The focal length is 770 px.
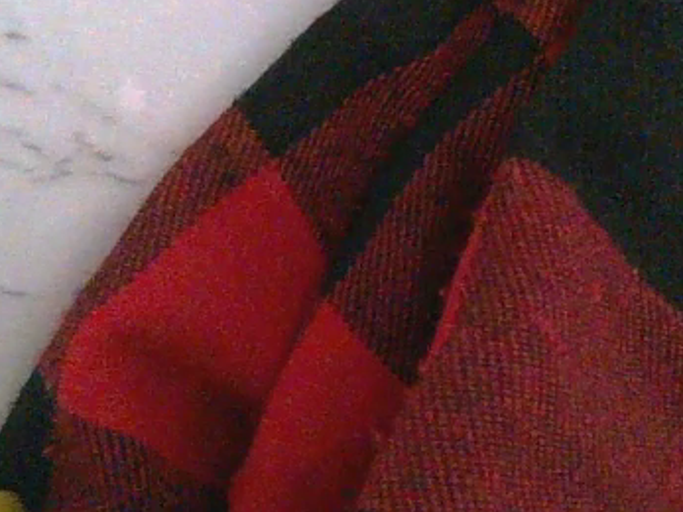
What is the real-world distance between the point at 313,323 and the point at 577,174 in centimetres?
3.3

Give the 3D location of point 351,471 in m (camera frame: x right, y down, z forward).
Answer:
(0.001, 0.023, 0.082)

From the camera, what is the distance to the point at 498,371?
7.6 cm

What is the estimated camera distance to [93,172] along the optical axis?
8.6 cm

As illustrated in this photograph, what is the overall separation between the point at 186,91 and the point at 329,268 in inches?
1.01

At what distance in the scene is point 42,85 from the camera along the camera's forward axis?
0.267ft

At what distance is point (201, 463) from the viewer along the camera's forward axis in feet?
0.279

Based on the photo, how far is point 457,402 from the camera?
0.075m

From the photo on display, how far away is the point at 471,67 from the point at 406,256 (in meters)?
0.024

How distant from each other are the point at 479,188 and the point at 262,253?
0.081 ft

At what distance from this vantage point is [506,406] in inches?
2.98

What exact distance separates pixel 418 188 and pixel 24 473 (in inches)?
2.09

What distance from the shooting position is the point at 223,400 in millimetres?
85

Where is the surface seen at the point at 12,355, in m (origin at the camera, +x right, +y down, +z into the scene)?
(-0.036, 0.011, 0.087)

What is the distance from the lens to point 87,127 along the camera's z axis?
8.5 cm

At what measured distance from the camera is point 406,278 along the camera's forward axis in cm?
8.3

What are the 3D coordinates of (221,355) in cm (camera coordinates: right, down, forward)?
(-1.3, 1.1, 8.4)

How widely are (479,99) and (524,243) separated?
0.018 metres
